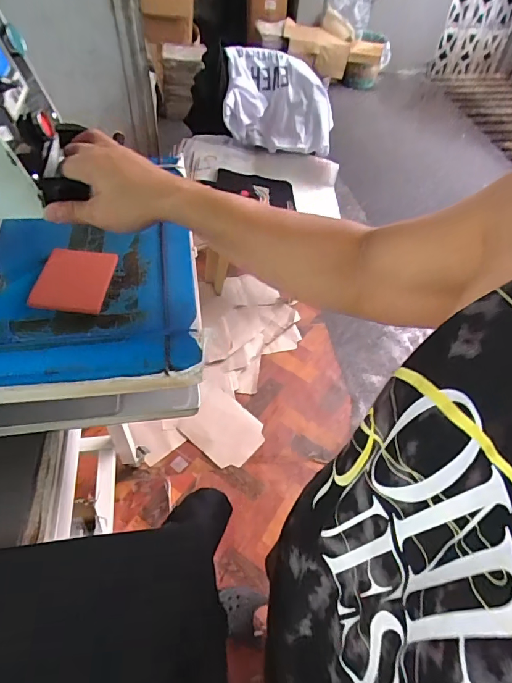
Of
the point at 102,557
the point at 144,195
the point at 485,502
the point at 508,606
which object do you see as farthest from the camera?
the point at 102,557

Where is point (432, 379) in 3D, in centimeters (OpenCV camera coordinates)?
(10.3, 2.2, 24.7)

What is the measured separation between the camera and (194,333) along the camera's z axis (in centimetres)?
46.1

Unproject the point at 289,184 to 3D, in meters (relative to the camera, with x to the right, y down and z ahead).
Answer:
(0.124, -0.589, 1.592)

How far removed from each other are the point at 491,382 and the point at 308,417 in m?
1.349

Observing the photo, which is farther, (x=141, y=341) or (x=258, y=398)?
(x=258, y=398)

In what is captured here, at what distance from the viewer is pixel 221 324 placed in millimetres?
1611

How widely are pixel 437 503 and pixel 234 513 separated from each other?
1.140 meters

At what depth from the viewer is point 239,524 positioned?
1.253 meters

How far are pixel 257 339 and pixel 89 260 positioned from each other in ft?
3.817

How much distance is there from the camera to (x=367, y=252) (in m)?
0.403

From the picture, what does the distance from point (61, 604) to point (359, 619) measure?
0.307 m

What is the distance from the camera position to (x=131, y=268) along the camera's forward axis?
520 mm

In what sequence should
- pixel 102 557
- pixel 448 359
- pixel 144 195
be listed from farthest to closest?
pixel 102 557 → pixel 144 195 → pixel 448 359

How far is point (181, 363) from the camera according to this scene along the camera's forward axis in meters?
0.447

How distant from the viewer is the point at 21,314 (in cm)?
46.1

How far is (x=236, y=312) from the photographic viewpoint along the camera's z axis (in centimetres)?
167.7

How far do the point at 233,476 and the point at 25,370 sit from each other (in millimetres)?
1025

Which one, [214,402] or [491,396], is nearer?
[491,396]

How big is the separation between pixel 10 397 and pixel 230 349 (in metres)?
1.163

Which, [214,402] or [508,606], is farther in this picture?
[214,402]

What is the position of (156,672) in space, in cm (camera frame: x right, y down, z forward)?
(-9.5, 31.7, 40.6)

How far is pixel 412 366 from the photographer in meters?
0.280
